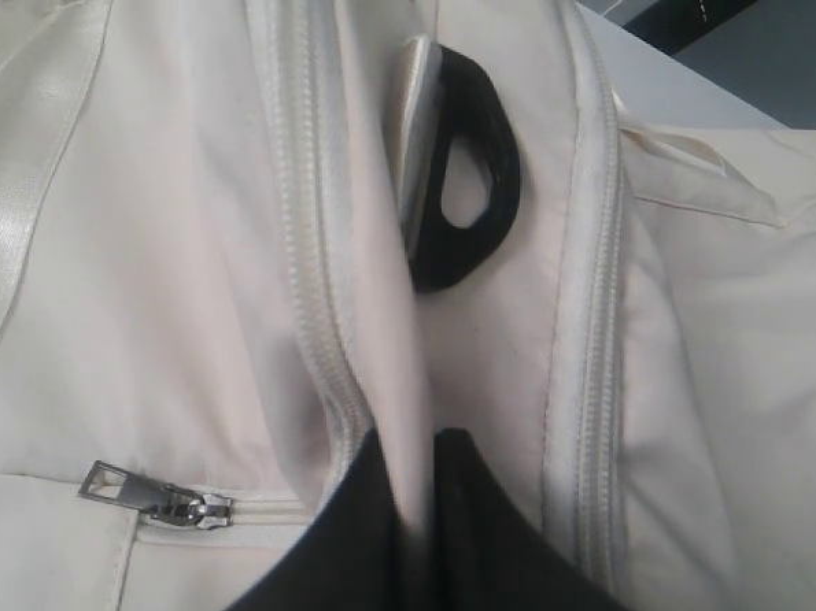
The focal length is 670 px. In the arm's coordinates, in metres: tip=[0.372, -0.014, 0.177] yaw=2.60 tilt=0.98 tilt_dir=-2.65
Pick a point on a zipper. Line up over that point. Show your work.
Zipper: at (163, 503)
Going straight down, the gripper lands at: (194, 529)
Error right in the image ≈ -0.008 m
Error up in the image ≈ 0.007 m
Image right, in the arm's axes = (cos(yaw), sin(yaw)) = (cos(2.60), sin(2.60)) = (-0.857, 0.516)
Image up, in the arm's axes = (-sin(yaw), cos(yaw)) = (-0.516, -0.857)
Move = error right · image right + error up · image up = -0.008 · (-0.857, 0.516) + 0.007 · (-0.516, -0.857) = (0.003, -0.010) m
New position = tip + move = (0.372, -0.014) + (0.003, -0.010) = (0.375, -0.024) m
Distance to move = √(0.003² + (-0.010)²) = 0.010 m
Lined up before moving (within 0.02 m)? 0.010 < 0.02, so yes
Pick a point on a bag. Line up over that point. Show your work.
Bag: at (194, 308)
Going straight down, the gripper lands at: (194, 529)
Error right in the image ≈ -0.007 m
Error up in the image ≈ 0.069 m
Image right, in the arm's axes = (cos(yaw), sin(yaw)) = (cos(2.60), sin(2.60)) = (-0.857, 0.516)
Image up, in the arm's axes = (-sin(yaw), cos(yaw)) = (-0.516, -0.857)
Move = error right · image right + error up · image up = -0.007 · (-0.857, 0.516) + 0.069 · (-0.516, -0.857) = (-0.030, -0.063) m
New position = tip + move = (0.372, -0.014) + (-0.030, -0.063) = (0.342, -0.077) m
Distance to move = √((-0.030)² + (-0.063)²) = 0.070 m
Lined up before moving (within 0.02 m)? 0.070 ≥ 0.02, so no
